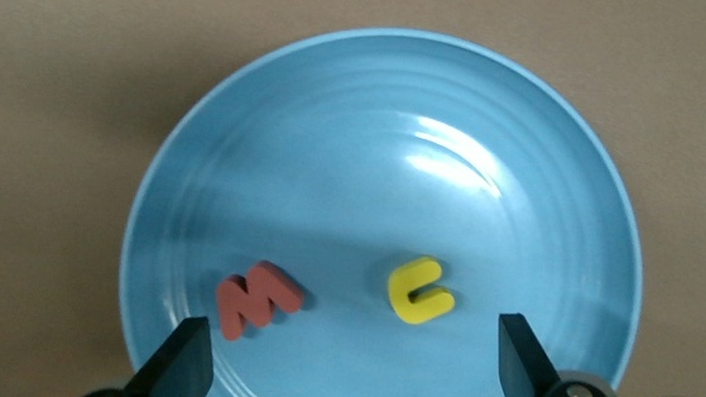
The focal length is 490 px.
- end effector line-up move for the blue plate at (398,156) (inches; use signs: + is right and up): (0.6, 2.0)
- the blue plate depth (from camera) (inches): 7.9
